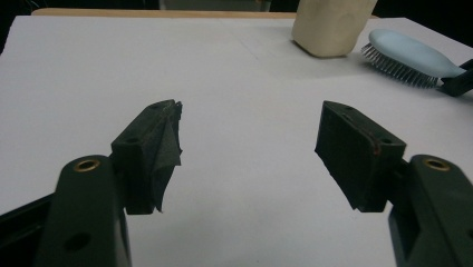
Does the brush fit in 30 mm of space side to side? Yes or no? no
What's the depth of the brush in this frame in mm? Roughly 332 mm.
